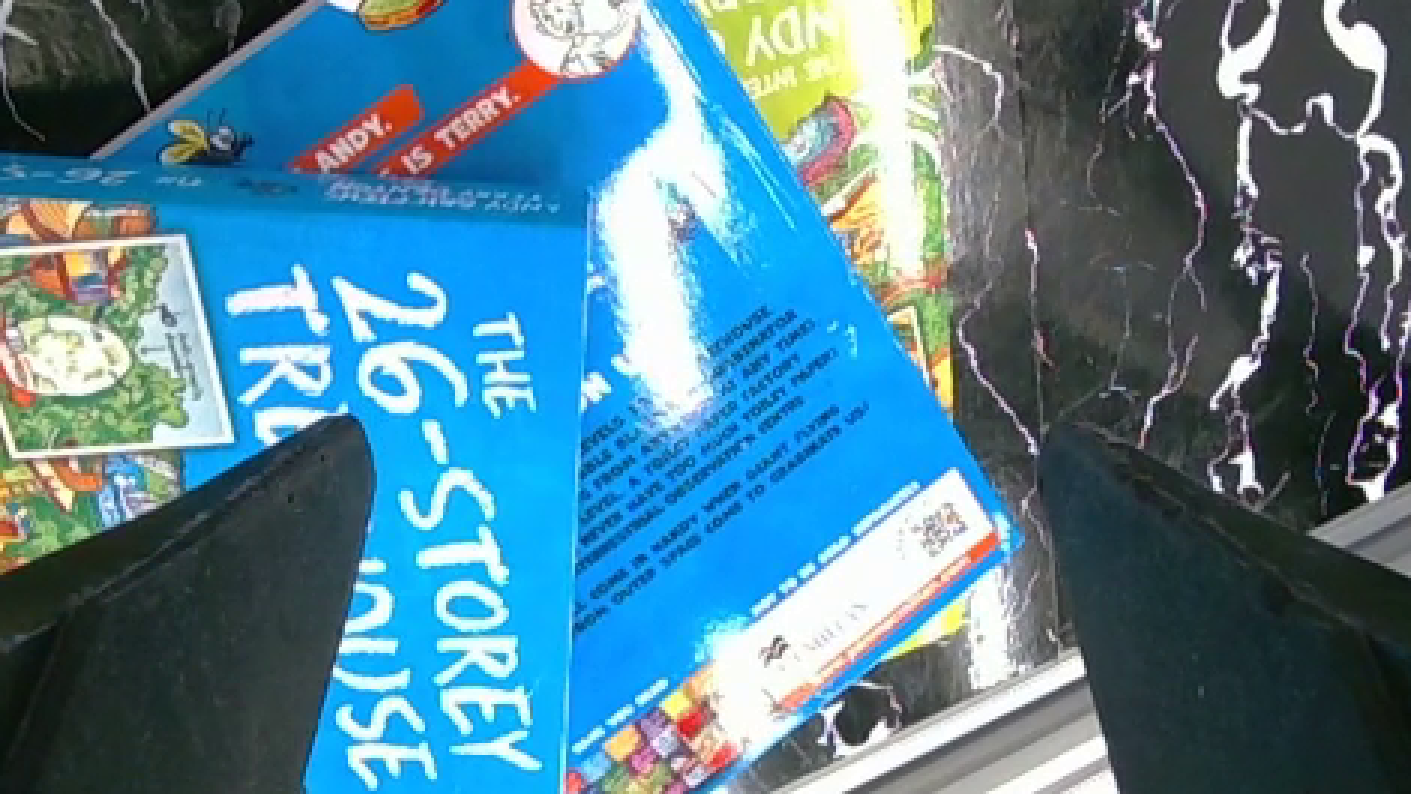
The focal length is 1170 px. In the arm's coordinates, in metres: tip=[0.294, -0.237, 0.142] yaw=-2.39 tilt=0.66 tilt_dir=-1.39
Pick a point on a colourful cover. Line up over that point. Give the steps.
Colourful cover: at (816, 4)
Where the gripper would land: (591, 303)
Gap right in the picture ≈ 0.066 m
Gap up in the picture ≈ 0.044 m
Picture right, in the arm's axes = (cos(yaw), sin(yaw)) = (cos(-2.39), sin(-2.39)) = (-0.731, -0.683)
Picture up, in the arm's axes = (-sin(yaw), cos(yaw)) = (0.683, -0.731)
Move = gap right · picture right + gap up · picture up = 0.066 · (-0.731, -0.683) + 0.044 · (0.683, -0.731) = (-0.018, -0.077) m
New position = tip + move = (0.294, -0.237) + (-0.018, -0.077) = (0.276, -0.314) m
Distance to move = √((-0.018)² + (-0.077)²) = 0.079 m
Already lined up (within 0.02 m)? 0.079 ≥ 0.02, so no
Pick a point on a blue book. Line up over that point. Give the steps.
Blue book: at (789, 501)
Where the gripper would land: (591, 303)
Gap right in the picture ≈ 0.053 m
Gap up in the picture ≈ -0.063 m
Picture right, in the arm's axes = (cos(yaw), sin(yaw)) = (cos(-2.39), sin(-2.39)) = (-0.731, -0.683)
Picture up, in the arm's axes = (-sin(yaw), cos(yaw)) = (0.683, -0.731)
Move = gap right · picture right + gap up · picture up = 0.053 · (-0.731, -0.683) + (-0.063) · (0.683, -0.731) = (-0.082, 0.010) m
New position = tip + move = (0.294, -0.237) + (-0.082, 0.010) = (0.212, -0.227) m
Distance to move = √((-0.082)² + 0.010²) = 0.083 m
Already lined up (within 0.02 m)? 0.083 ≥ 0.02, so no
